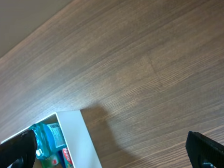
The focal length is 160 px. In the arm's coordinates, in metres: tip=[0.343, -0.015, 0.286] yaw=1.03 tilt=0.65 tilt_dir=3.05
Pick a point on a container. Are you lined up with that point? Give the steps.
Container: pixel (76, 134)
Going straight down, the gripper lands at: (154, 112)
Error right in the picture: about -0.182 m
Error up in the picture: about -0.053 m
Picture right, in the arm's axes = (cos(yaw), sin(yaw)) = (cos(1.03), sin(1.03)) = (0.515, 0.857)
Picture up, in the arm's axes = (-sin(yaw), cos(yaw)) = (-0.857, 0.515)
Move = error right * picture right + error up * picture up = -0.182 * (0.515, 0.857) + (-0.053) * (-0.857, 0.515) = (-0.048, -0.183) m
New position = tip + move = (0.343, -0.015) + (-0.048, -0.183) = (0.295, -0.198) m
Length of the move = sqrt((-0.048)^2 + (-0.183)^2) = 0.189 m
Lined up (within 0.02 m)? 0.189 >= 0.02, so no
